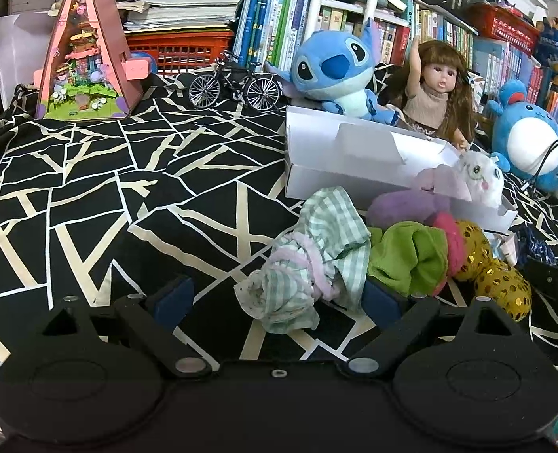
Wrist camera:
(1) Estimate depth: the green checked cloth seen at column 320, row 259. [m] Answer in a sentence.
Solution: Looking through the camera, the green checked cloth seen at column 320, row 259 is about 0.142 m away.
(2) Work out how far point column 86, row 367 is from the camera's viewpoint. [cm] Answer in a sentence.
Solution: The estimated depth of point column 86, row 367 from the camera is 5.0 cm.
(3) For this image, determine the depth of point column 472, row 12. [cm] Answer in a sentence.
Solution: Point column 472, row 12 lies at roughly 54.2 cm from the camera.
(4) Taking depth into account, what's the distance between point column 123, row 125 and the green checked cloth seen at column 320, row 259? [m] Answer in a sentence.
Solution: As the crow flies, point column 123, row 125 to the green checked cloth seen at column 320, row 259 is 0.380 m.
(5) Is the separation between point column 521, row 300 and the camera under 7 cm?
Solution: no
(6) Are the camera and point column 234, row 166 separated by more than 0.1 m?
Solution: yes
